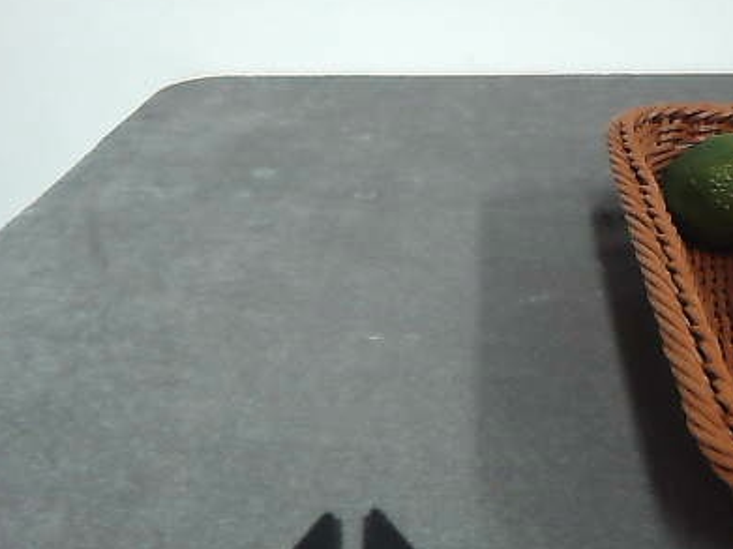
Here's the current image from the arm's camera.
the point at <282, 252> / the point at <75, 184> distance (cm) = 18.2
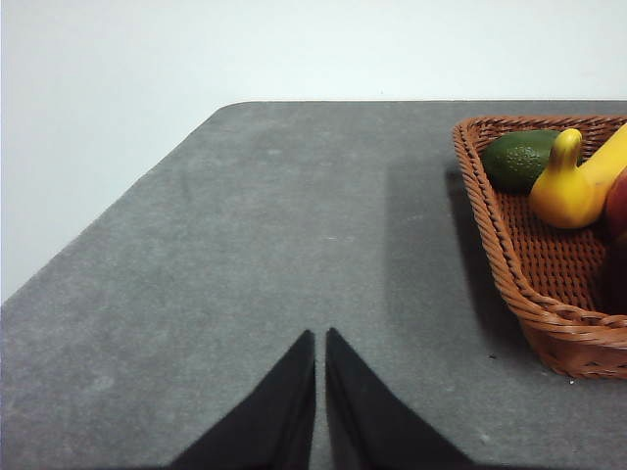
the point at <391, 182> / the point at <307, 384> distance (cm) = 38.7
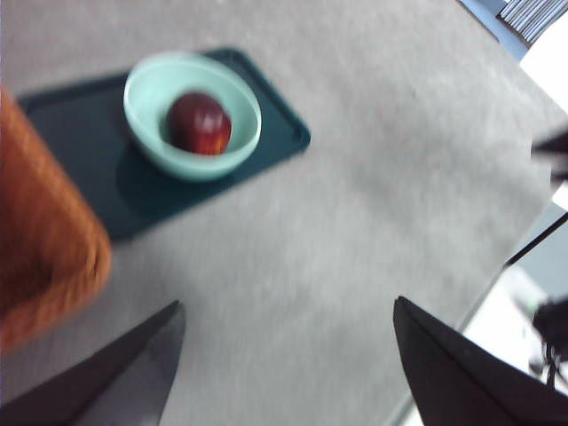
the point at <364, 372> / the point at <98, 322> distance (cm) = 22.8
